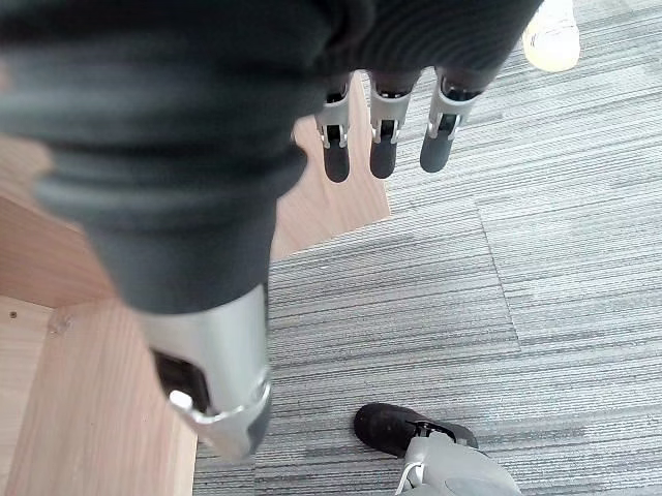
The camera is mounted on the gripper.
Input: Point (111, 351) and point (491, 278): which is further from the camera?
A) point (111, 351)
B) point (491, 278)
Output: B) point (491, 278)
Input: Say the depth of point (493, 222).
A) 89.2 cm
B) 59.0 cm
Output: B) 59.0 cm
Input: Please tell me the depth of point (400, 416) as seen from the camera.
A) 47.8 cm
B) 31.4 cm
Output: A) 47.8 cm
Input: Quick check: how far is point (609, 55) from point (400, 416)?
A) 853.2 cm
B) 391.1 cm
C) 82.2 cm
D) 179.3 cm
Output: C) 82.2 cm
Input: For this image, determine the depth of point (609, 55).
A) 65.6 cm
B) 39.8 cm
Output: A) 65.6 cm
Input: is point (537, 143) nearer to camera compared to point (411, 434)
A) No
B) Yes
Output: A) No
